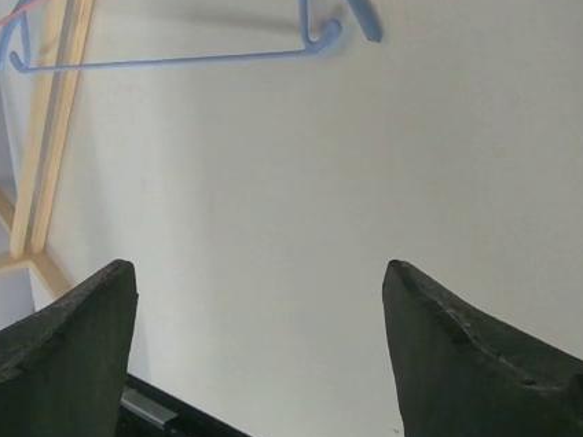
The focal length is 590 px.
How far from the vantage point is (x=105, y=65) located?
0.569 metres

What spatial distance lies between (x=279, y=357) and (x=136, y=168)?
0.235 metres

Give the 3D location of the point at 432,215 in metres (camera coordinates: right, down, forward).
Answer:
(0.088, -0.002, 0.379)

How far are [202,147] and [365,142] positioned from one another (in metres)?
0.168

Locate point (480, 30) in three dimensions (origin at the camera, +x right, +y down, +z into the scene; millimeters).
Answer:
(105, -105, 333)

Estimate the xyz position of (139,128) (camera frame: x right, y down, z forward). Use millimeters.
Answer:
(-148, -87, 566)

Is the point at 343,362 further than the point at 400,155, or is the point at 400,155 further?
the point at 343,362

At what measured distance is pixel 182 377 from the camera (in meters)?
0.612

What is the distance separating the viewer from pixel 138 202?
0.596 m

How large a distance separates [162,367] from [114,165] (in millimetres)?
221

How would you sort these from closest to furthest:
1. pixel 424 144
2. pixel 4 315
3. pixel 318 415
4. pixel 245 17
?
1. pixel 424 144
2. pixel 245 17
3. pixel 318 415
4. pixel 4 315

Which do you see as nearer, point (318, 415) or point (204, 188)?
point (318, 415)

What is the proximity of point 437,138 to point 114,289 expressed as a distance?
27.9 centimetres

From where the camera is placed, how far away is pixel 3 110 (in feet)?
2.717

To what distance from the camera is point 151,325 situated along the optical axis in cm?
62.7

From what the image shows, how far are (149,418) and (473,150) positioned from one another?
0.485 m

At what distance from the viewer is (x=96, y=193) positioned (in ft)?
2.111

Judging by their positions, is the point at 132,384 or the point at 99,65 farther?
the point at 132,384

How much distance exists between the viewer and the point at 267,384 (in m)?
0.524

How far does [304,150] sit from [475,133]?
13.1 centimetres

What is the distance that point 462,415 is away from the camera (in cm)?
9.3

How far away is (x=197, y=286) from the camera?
56.0 cm

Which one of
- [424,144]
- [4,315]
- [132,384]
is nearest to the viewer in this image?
[424,144]
